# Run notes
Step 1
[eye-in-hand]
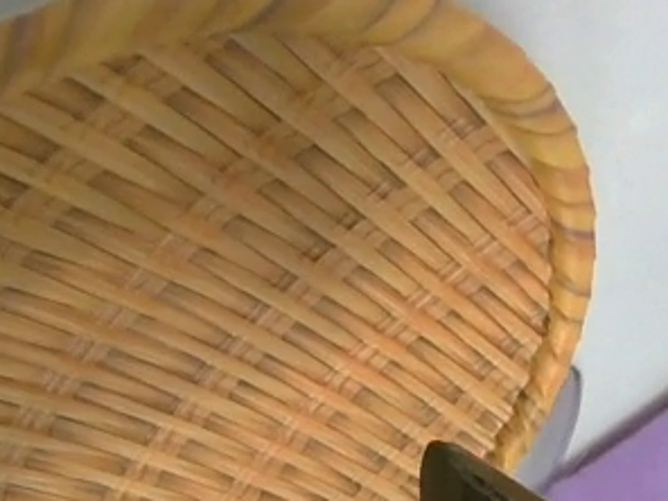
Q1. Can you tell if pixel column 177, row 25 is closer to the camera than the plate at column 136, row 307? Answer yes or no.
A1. Yes.

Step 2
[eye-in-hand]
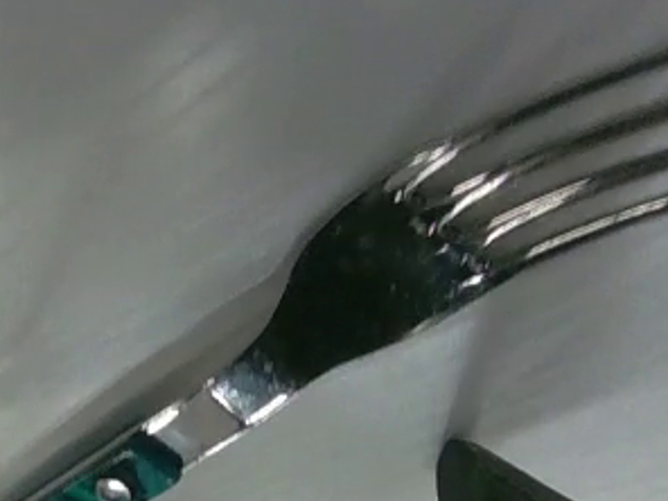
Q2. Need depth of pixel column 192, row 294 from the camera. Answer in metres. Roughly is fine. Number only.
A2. 0.14

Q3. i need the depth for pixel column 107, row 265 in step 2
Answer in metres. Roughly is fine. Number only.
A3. 0.13

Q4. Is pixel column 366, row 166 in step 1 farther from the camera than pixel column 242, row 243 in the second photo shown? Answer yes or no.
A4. Yes.

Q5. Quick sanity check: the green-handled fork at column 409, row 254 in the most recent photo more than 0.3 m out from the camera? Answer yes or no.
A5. No.

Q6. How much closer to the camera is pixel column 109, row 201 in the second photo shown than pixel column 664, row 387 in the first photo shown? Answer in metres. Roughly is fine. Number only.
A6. 0.15

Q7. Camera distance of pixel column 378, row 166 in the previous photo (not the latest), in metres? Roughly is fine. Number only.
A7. 0.15

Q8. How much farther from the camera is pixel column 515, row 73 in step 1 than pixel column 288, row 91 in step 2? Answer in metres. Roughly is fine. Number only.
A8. 0.04

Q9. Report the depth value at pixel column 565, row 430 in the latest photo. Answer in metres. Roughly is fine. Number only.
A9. 0.14

